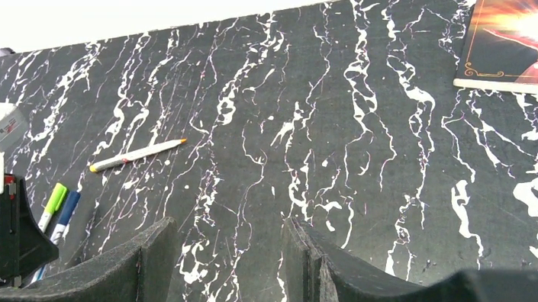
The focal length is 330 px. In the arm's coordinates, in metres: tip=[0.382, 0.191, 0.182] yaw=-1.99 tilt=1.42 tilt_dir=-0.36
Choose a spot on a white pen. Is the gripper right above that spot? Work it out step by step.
White pen: pixel (158, 148)
Going straight down, the gripper lands at: (298, 298)
Gap right in the picture: about -0.156 m
Gap up in the picture: about 0.190 m
Picture right, in the arm's axes = (cos(yaw), sin(yaw)) = (cos(-1.99), sin(-1.99)) = (-0.407, -0.913)
Picture up, in the arm's axes = (-sin(yaw), cos(yaw)) = (0.913, -0.407)
Move = gap right * picture right + gap up * picture up = -0.156 * (-0.407, -0.913) + 0.190 * (0.913, -0.407) = (0.237, 0.065) m
Goal = tip + move = (0.382, 0.191) + (0.237, 0.065) = (0.619, 0.256) m
Distance to move = sqrt(0.237^2 + 0.065^2) = 0.246 m
Lined up (within 0.02 m)? 0.246 >= 0.02, so no
